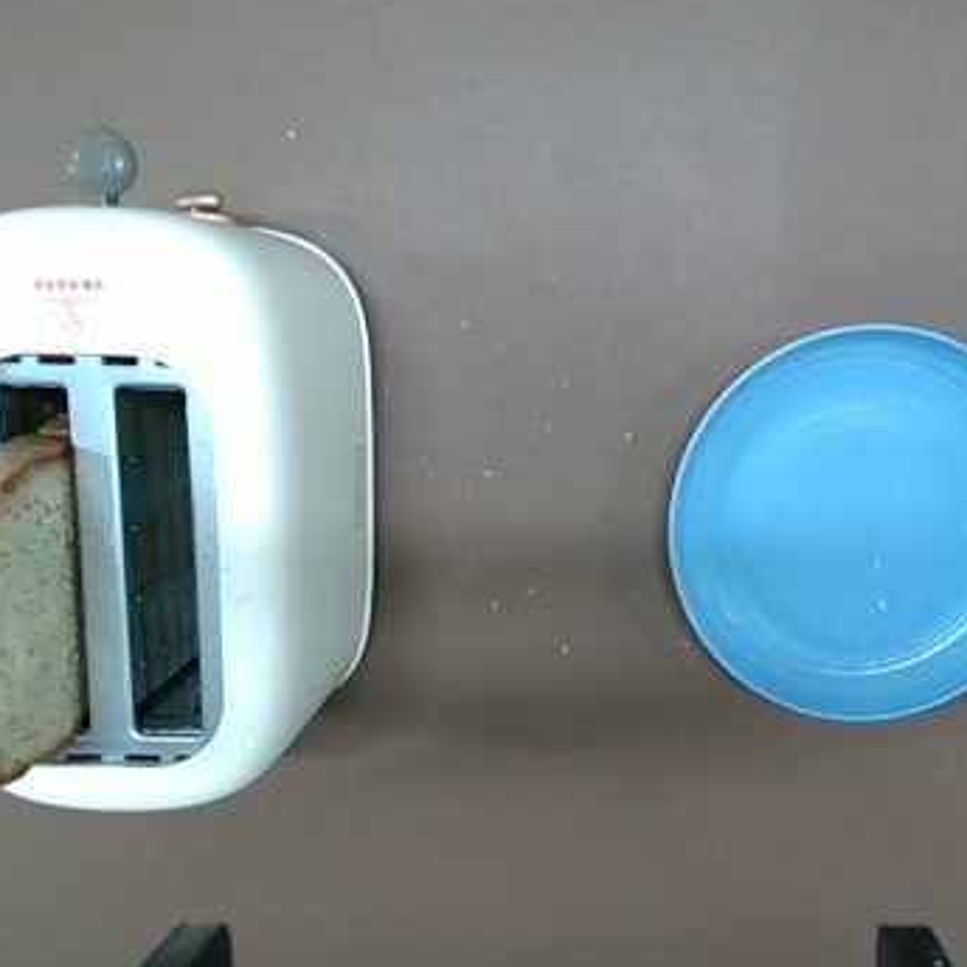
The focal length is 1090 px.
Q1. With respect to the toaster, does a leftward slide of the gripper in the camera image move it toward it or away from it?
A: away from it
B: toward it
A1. B

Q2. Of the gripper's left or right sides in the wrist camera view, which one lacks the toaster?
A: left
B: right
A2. B

